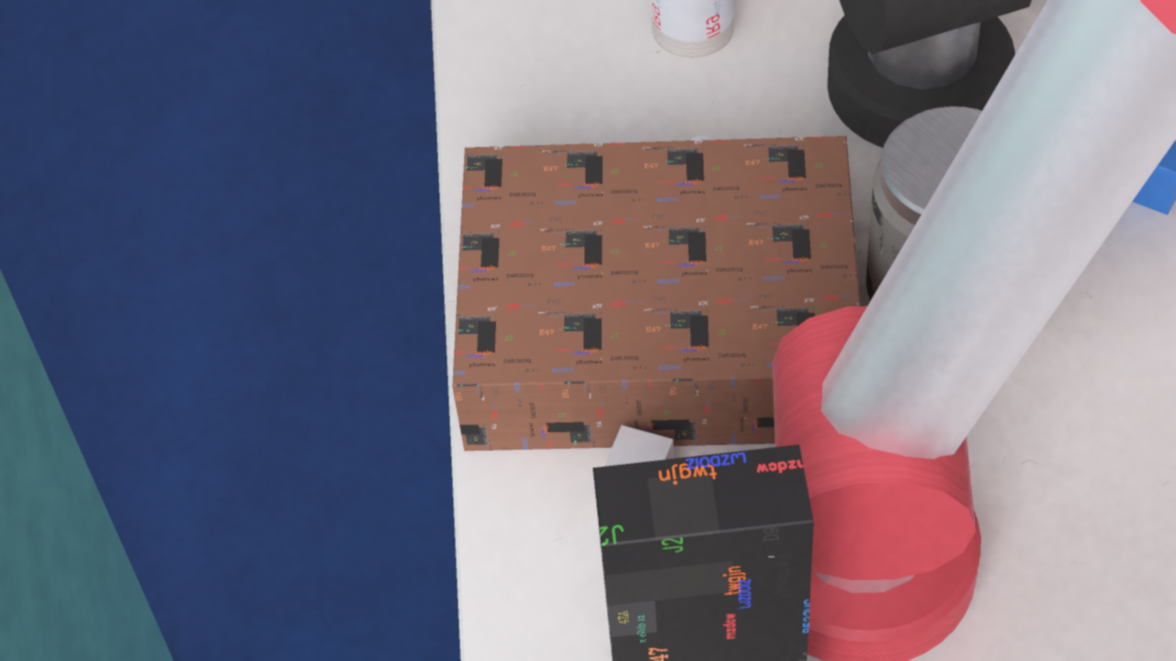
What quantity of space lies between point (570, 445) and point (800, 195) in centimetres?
18.1

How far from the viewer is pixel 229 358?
239.7 cm

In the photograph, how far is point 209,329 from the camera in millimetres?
2421

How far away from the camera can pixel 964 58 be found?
4.134 feet

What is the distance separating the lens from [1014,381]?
1.192 meters

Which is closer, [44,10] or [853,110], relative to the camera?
[853,110]

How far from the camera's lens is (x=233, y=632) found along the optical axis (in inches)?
86.71

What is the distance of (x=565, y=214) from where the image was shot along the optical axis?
1196 millimetres

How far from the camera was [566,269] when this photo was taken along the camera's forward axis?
1174 millimetres

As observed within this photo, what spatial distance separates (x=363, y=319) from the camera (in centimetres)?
241.7

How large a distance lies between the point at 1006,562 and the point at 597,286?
9.88 inches

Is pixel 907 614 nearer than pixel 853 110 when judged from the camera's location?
Yes

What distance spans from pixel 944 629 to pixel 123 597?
1041 millimetres

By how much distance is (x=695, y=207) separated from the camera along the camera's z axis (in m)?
1.194

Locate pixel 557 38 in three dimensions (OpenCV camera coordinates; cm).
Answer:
(-1.9, -17.7, 135.6)

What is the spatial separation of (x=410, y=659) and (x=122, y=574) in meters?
0.336

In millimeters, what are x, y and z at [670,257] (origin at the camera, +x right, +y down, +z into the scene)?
(43, -38, 1175)

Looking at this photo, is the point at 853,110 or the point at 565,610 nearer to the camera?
the point at 565,610

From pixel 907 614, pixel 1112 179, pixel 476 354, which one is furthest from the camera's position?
pixel 476 354

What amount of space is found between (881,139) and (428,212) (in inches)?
49.84

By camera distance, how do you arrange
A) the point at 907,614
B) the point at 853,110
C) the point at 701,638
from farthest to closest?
the point at 853,110 > the point at 907,614 > the point at 701,638

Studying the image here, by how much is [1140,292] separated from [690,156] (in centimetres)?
25.6

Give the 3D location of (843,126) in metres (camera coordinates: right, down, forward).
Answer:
(0.148, -0.118, 1.302)
